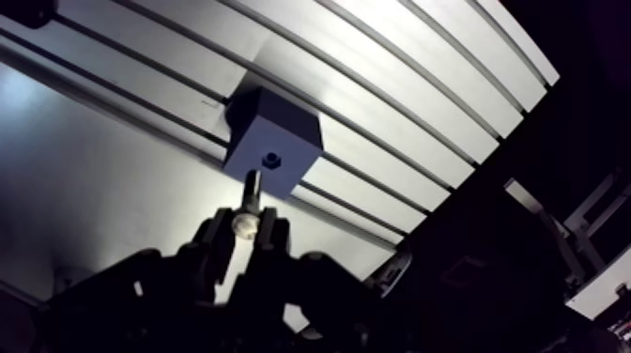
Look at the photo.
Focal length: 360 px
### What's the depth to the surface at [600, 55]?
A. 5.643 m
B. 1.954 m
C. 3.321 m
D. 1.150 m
D

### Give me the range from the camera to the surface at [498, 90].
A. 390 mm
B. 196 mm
A

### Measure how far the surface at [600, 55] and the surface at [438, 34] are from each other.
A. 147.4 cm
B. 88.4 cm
A

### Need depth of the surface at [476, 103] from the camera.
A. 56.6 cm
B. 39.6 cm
B

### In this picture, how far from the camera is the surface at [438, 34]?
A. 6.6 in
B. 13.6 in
B

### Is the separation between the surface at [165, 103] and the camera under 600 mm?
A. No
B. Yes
B

